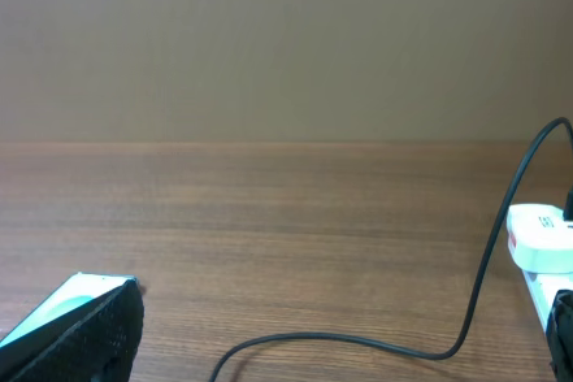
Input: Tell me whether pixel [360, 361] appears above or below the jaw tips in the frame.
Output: below
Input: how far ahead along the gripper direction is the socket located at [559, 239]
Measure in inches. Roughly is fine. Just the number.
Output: 8
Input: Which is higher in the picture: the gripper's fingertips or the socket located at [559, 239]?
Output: the socket located at [559, 239]
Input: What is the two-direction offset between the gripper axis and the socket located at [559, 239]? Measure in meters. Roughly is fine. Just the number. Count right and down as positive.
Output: (0.16, 0.12)
